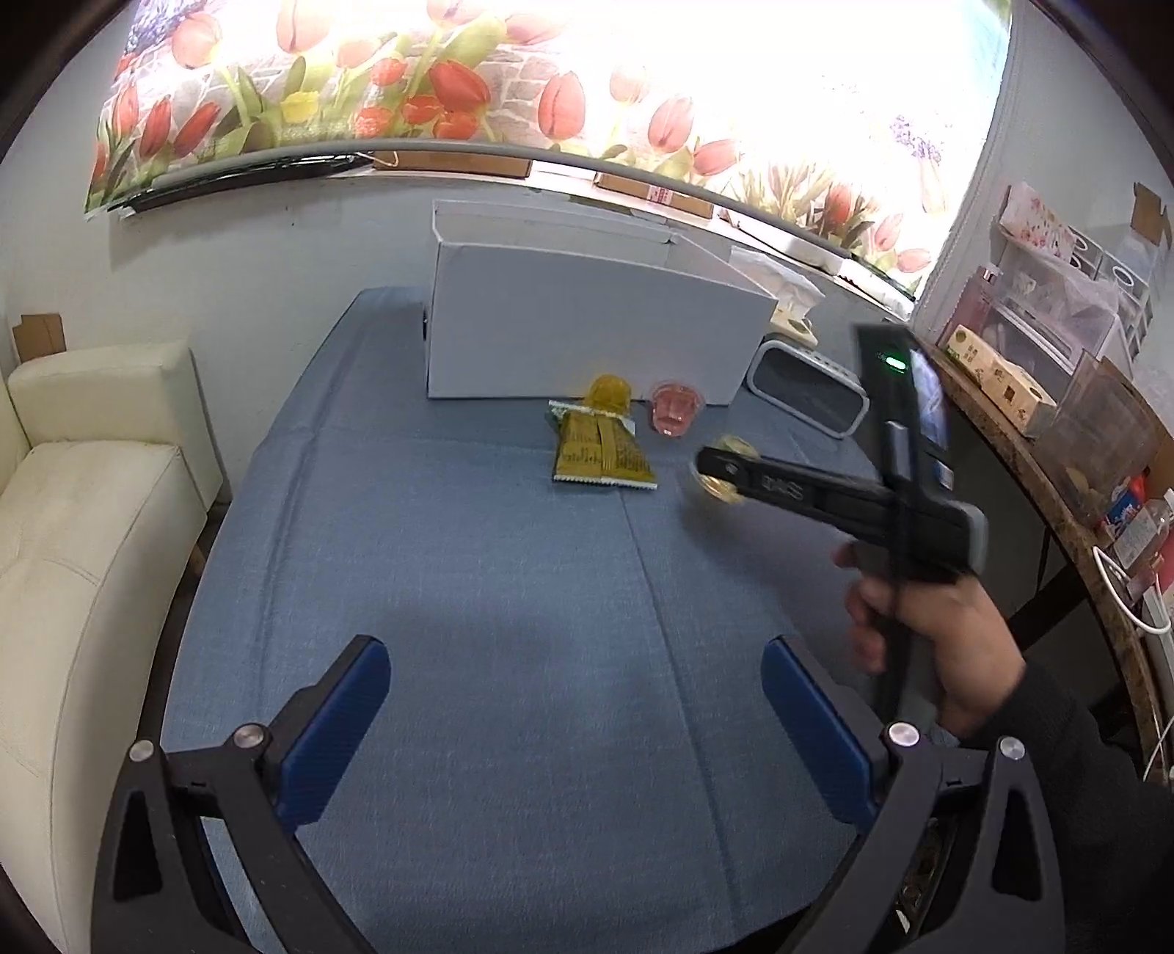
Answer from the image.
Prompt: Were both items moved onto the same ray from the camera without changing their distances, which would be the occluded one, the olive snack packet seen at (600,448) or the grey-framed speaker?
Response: the grey-framed speaker

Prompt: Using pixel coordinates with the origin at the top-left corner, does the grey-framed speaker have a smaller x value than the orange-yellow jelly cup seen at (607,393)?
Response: no

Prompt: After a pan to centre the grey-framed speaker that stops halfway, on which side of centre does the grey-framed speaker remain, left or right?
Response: right

